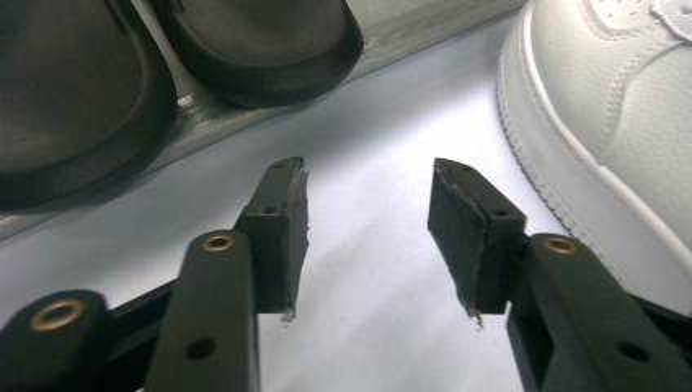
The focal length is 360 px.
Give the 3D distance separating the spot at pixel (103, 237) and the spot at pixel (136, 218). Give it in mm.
Approximately 13 mm
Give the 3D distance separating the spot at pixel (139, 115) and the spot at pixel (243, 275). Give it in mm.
Approximately 95 mm
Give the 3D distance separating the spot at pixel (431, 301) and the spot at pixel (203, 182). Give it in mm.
Approximately 107 mm
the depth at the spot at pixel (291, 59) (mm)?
Approximately 150 mm
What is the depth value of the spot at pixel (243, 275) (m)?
Approximately 0.065 m
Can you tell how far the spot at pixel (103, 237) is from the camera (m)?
Approximately 0.138 m
